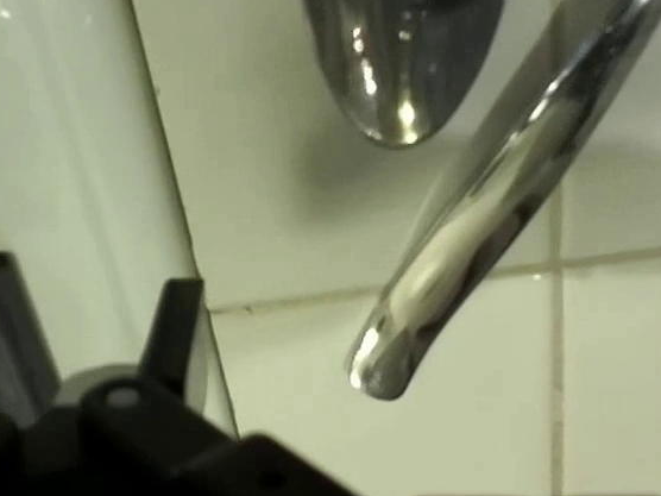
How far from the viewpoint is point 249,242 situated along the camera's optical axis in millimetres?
194

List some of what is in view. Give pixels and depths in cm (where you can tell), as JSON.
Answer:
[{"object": "tiled counter", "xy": [288, 243], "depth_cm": 19.4}, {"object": "fork", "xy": [507, 196]}]

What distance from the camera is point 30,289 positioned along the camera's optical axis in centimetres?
20.2

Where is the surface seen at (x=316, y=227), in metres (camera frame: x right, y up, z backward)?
(-0.003, 0.005, -0.192)

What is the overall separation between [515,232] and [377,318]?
3.6 centimetres

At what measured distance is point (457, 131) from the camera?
18.0cm

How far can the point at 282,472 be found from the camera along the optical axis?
9.3cm

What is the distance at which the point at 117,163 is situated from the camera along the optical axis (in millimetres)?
183

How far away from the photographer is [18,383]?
21.5 centimetres

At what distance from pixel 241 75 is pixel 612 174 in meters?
0.081

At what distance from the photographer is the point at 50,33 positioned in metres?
0.167

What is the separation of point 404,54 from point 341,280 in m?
0.070

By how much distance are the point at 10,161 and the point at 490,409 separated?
131 millimetres

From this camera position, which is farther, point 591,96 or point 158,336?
point 591,96

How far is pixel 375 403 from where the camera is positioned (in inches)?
8.76

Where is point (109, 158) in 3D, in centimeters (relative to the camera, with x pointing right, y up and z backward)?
(-4.7, 1.9, -18.3)

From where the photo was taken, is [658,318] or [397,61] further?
[658,318]

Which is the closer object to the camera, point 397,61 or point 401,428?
point 397,61
